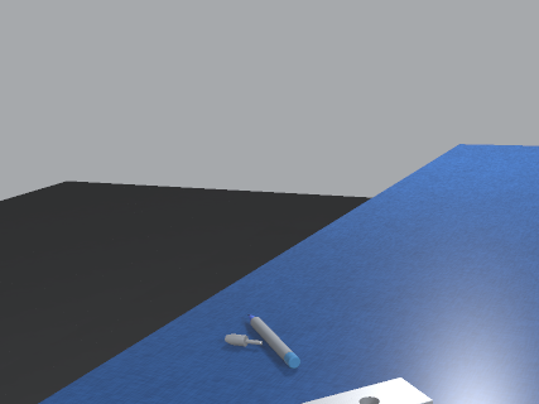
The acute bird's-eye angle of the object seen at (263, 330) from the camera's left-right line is 71 degrees.
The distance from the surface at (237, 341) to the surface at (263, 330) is 3 cm.
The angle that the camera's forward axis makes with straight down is 77 degrees.
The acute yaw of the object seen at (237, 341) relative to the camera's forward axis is 63 degrees.
